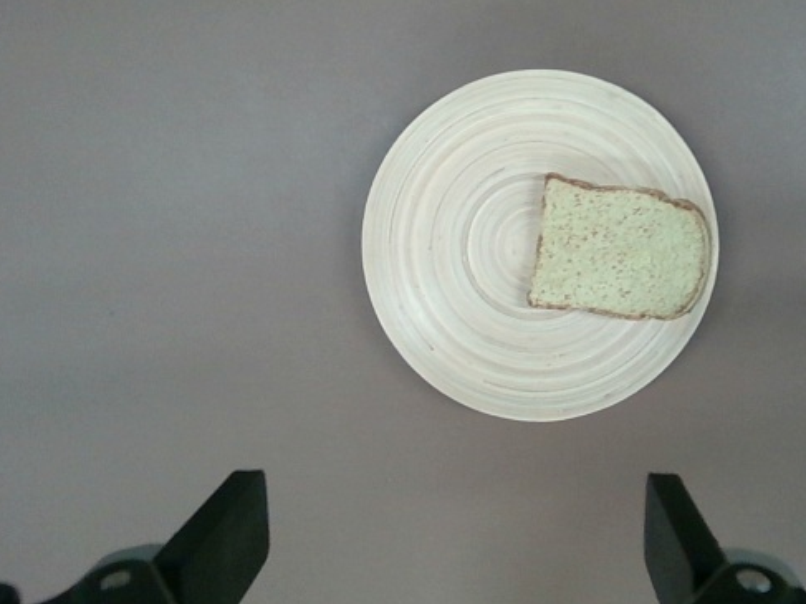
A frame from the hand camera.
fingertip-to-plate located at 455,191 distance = 41.9 centimeters
